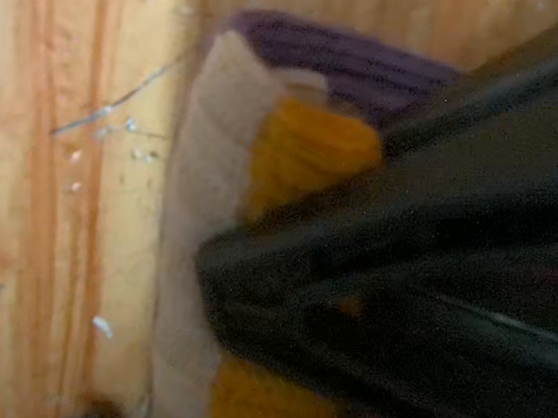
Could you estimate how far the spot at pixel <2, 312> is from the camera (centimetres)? Approximately 8.7 cm
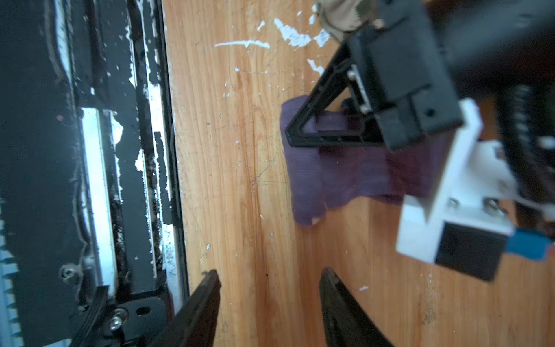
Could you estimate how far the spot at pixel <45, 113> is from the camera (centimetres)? Approximately 14.5 cm
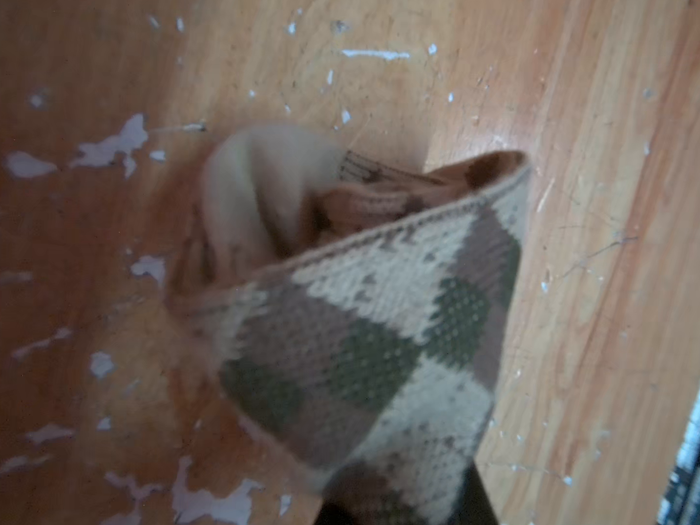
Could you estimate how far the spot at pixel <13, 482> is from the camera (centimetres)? Approximately 10.5 cm
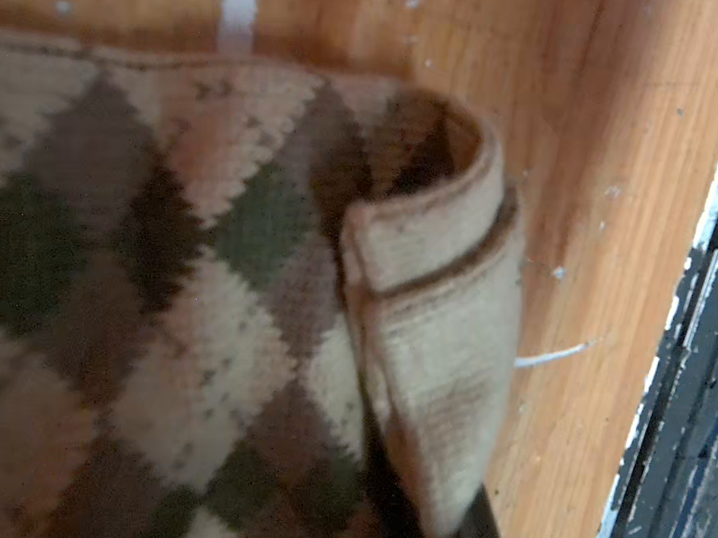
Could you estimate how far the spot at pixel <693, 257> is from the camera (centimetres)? Approximately 14.4 cm
